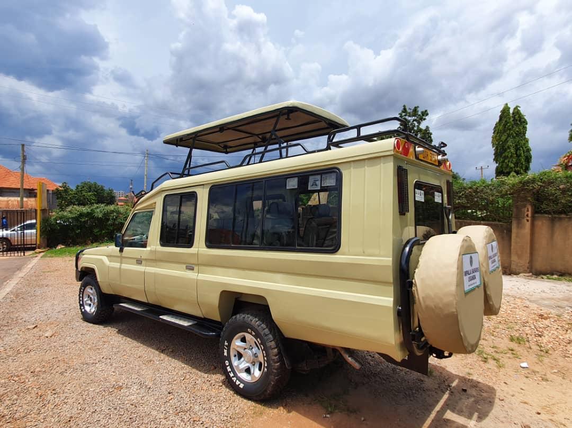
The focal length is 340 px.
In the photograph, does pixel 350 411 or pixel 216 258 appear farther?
pixel 216 258

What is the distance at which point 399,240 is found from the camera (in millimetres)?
2652

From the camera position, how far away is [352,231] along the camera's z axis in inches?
109

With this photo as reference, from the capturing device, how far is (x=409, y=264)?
8.48 ft

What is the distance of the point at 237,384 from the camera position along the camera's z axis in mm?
3486

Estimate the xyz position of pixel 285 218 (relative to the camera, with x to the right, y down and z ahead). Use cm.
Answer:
(-1, 5, 328)

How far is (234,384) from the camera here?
350 cm

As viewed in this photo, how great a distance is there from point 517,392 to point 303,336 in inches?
101

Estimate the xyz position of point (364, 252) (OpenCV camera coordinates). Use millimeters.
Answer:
(612, 303, 2689)

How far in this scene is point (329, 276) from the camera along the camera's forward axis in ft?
9.42

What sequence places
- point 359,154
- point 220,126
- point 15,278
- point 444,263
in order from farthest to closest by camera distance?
1. point 15,278
2. point 220,126
3. point 359,154
4. point 444,263

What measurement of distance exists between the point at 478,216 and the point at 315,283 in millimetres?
8540

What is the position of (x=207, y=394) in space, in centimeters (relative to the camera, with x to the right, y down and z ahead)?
(-80, 186, 353)

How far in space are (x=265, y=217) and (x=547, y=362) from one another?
4142 millimetres

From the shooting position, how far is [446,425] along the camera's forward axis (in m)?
3.06

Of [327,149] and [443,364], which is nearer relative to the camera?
[327,149]

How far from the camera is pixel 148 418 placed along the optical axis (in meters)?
3.12

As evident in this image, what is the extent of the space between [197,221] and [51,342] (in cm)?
300

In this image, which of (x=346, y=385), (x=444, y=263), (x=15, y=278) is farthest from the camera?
(x=15, y=278)

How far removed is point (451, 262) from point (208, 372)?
120 inches

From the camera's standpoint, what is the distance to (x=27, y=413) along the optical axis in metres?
3.16

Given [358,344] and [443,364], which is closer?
[358,344]

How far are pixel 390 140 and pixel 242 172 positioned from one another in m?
1.65
